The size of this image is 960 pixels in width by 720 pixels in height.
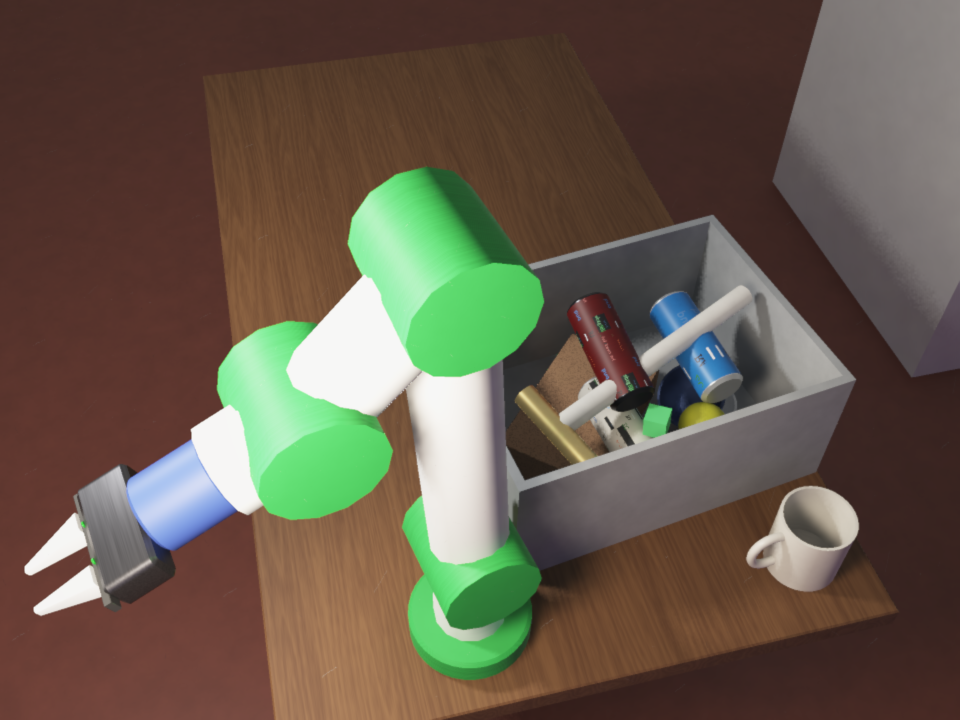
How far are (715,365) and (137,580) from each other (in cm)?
68.2

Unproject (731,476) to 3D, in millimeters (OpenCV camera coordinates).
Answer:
(286, 132, 1144)

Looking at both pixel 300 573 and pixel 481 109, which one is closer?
pixel 300 573

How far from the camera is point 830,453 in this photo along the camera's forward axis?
215.2 centimetres

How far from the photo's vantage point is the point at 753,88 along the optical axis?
3096 millimetres

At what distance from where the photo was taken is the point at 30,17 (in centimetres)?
333.5

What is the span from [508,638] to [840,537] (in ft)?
1.280

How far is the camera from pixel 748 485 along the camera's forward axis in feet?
3.861

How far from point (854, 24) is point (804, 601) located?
1.634 m

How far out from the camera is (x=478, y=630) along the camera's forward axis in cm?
101.4

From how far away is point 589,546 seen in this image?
1.131m

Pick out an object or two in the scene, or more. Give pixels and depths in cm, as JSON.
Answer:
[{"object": "cube", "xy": [656, 421], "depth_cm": 110.4}, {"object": "can", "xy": [702, 351], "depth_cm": 114.9}]

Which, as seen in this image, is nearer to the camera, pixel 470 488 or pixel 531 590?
pixel 470 488

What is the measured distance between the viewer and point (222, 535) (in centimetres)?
199.8

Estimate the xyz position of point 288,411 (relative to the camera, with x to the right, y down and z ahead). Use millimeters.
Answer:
(-131, 35, 687)

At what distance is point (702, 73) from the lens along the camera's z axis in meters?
3.150

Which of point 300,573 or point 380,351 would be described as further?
point 300,573

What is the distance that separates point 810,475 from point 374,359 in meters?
0.729
